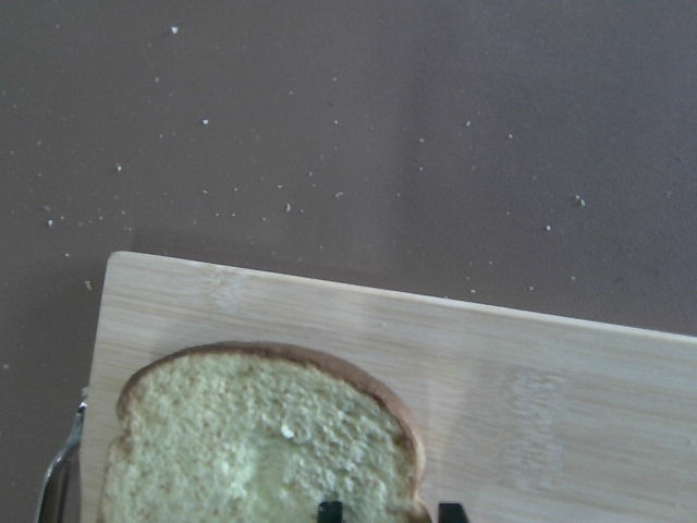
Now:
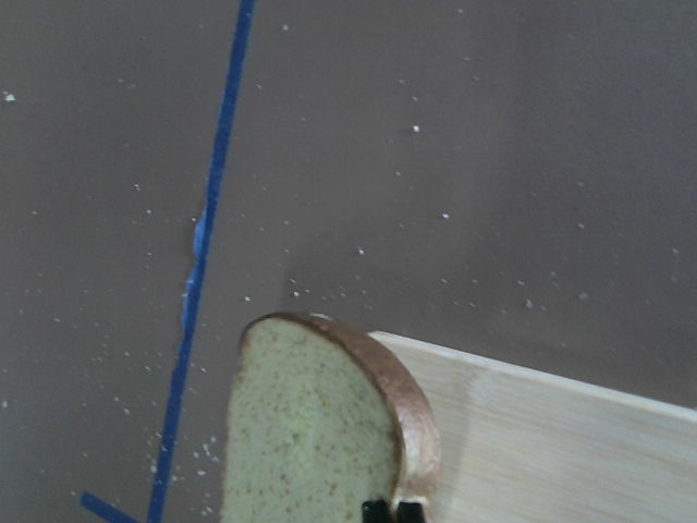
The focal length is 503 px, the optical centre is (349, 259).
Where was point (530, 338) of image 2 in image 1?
[292, 244]
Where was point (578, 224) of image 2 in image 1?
[334, 121]
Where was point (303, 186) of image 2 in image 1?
[57, 101]
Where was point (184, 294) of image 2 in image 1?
out of view
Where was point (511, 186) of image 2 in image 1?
[269, 86]
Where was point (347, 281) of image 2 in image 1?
[106, 203]
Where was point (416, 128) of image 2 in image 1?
[174, 29]
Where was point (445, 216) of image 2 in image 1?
[206, 122]
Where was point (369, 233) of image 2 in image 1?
[128, 147]
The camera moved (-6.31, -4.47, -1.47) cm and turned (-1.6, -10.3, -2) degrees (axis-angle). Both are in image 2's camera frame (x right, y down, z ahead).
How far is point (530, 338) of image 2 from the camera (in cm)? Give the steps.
Match in image 1: (292, 244)
Lens distortion: small
Corrected for the turn = (292, 244) rotated by (1.6, 10.3, 2) degrees = (383, 230)
Disparity in x = 383 - 530 = -147 px
Pixels from centre = 383 - 349 = 34 px
Depth = (focal length × move right - pixels from centre × move ahead) / disparity = (503 × (-6.31) - 34 × (-1.47)) / (-147) = (-3173.93 - (-49.98)) / (-147) = -3123.95 / (-147) = 21.3 cm
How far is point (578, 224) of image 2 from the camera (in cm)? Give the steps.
Match in image 1: (334, 121)
Lens distortion: small
Corrected for the turn = (334, 121) rotated by (1.6, 10.3, 2) degrees = (430, 105)
Disparity in x = 430 - 578 = -148 px
Pixels from centre = 430 - 349 = 81 px
Depth = (focal length × move right - pixels from centre × move ahead) / disparity = (503 × (-6.31) - 81 × (-1.47)) / (-148) = (-3173.93 - (-119.07)) / (-148) = -3054.86 / (-148) = 20.6 cm
